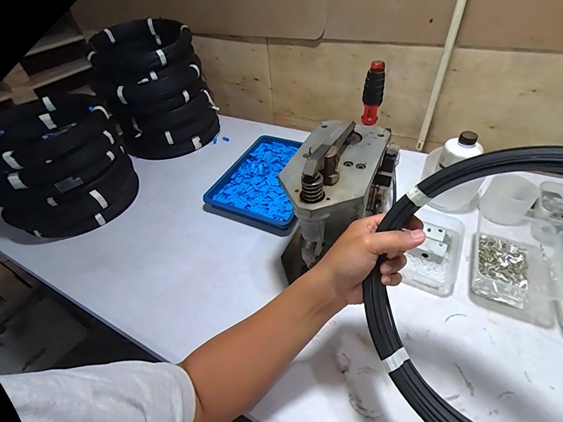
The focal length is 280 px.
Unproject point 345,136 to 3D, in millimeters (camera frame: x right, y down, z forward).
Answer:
(102, -119, 452)

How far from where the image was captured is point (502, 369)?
424 millimetres

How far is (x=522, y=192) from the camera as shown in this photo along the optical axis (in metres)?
0.582

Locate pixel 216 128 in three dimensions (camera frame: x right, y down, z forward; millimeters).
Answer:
(-212, -270, 929)

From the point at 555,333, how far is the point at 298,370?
41.6cm

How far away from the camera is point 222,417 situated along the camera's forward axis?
1.127 feet

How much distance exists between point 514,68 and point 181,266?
0.898 metres

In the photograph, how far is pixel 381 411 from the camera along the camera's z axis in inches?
15.61

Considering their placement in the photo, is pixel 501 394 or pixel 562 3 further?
pixel 562 3

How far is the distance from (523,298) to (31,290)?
1811 millimetres

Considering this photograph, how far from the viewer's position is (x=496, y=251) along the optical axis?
548 mm

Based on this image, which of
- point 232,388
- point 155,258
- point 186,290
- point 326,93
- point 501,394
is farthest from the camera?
point 326,93

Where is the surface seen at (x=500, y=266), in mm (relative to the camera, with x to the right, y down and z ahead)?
(408, 103, 530)

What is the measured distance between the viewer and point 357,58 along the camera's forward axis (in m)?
0.841

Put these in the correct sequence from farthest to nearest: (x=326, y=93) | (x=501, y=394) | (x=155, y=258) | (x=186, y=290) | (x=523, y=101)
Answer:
(x=326, y=93)
(x=523, y=101)
(x=155, y=258)
(x=186, y=290)
(x=501, y=394)

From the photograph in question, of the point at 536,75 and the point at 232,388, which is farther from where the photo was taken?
the point at 536,75

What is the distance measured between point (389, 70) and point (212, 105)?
1.749 feet

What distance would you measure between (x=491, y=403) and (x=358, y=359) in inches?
7.13

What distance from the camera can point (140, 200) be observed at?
29.56 inches

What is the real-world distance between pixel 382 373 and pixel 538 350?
0.246 meters

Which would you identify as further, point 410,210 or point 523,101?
point 523,101

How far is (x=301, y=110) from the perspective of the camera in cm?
102.5

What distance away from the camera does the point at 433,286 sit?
20.76 inches
